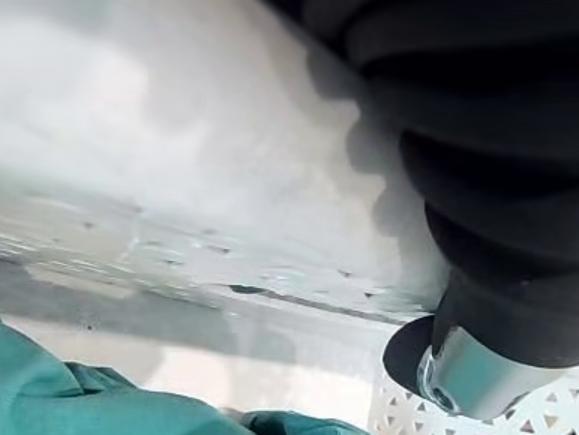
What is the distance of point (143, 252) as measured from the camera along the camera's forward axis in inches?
4.34

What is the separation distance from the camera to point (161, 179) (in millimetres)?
67

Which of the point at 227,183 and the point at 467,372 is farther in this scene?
the point at 467,372

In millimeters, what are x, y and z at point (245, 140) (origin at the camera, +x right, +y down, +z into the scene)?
(-6, -10, 65)

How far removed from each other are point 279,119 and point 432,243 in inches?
1.46

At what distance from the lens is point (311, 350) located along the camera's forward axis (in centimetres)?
26.8

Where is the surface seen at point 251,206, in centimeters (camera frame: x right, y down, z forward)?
(-0.6, -0.1, 7.2)

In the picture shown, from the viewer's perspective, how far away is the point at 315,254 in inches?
3.18

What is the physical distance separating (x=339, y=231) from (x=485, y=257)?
0.025 meters

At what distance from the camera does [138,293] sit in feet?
0.749

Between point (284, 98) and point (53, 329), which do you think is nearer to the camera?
point (284, 98)

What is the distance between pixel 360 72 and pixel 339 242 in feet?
0.094

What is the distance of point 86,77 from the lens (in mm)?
58

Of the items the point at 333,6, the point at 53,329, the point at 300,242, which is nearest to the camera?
the point at 333,6

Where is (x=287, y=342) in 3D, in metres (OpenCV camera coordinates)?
(-0.001, 0.074, 0.262)

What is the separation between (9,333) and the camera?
0.135 m

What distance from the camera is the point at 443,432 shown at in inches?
8.89

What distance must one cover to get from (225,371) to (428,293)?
7.01 inches

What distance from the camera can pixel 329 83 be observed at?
0.064 m

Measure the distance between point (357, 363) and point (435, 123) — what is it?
0.833 ft

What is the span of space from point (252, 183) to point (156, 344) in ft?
0.600

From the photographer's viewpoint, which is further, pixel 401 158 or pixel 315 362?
pixel 315 362

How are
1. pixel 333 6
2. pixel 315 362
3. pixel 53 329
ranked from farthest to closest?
pixel 315 362
pixel 53 329
pixel 333 6
